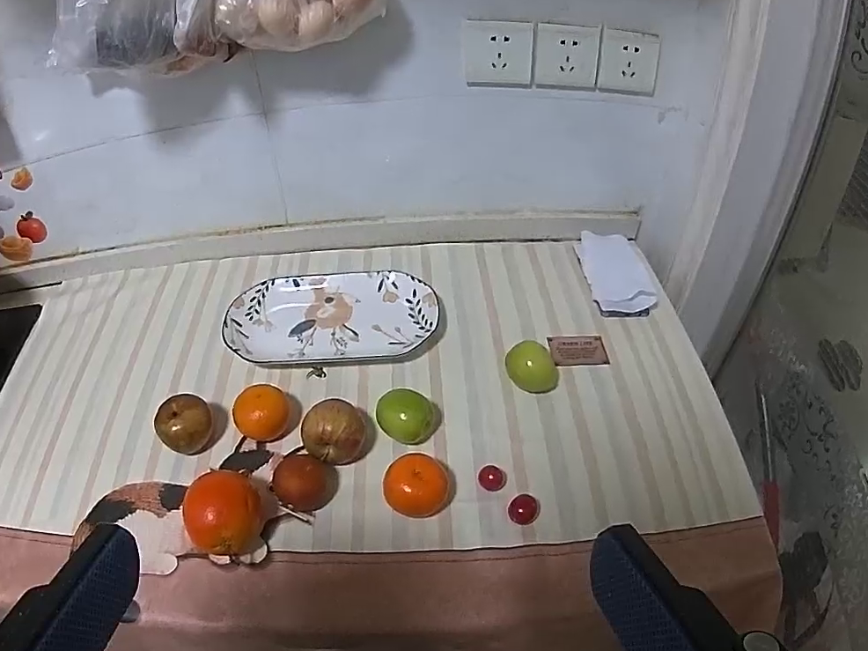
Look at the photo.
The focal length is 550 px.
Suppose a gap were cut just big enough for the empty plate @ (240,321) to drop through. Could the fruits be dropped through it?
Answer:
Yes.
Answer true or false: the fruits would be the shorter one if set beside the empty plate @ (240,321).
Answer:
True.
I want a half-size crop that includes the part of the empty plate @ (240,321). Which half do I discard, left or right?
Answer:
Right.
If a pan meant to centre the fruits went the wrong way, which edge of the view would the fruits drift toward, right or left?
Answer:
Left.
